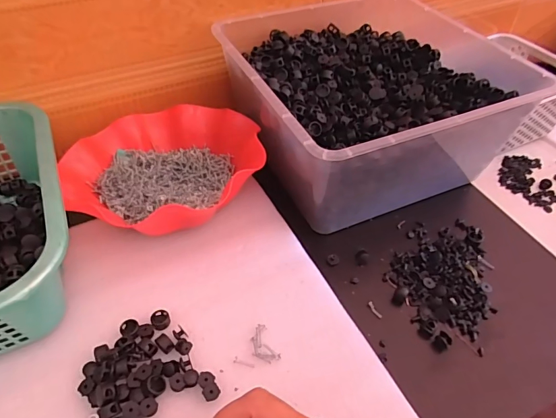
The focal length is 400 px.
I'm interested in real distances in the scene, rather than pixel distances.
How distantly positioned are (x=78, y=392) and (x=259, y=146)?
0.942 ft

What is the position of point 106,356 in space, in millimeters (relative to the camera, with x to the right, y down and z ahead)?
(-148, 127, 339)

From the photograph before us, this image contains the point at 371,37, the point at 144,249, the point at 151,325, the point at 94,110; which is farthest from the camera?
the point at 371,37

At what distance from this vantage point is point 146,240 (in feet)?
1.409

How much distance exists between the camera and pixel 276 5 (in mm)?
558

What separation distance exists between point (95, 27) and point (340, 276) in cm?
39.9

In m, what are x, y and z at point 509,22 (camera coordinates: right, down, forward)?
(0.464, -0.373, 0.815)

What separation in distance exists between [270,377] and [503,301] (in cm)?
24.8

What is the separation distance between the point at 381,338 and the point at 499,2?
751 millimetres

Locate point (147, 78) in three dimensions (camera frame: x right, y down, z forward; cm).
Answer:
(-17.5, -17.5, 53.9)

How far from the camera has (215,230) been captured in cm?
44.3

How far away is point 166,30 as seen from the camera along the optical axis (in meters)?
0.510

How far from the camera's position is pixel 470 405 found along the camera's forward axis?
1.083 feet

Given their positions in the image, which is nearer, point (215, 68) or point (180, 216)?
point (180, 216)

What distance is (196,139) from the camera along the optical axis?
0.534 m

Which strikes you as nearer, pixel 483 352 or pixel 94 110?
pixel 483 352

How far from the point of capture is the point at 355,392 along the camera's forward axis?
1.090 ft

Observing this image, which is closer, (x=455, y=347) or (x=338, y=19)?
(x=455, y=347)

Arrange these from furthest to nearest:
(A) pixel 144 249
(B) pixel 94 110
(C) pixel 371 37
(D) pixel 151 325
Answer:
(C) pixel 371 37
(B) pixel 94 110
(A) pixel 144 249
(D) pixel 151 325

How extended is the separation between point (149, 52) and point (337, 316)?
0.402 metres

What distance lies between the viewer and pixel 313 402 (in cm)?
32.6

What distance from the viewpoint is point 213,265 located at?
41.5cm

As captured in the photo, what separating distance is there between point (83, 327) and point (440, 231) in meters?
0.390
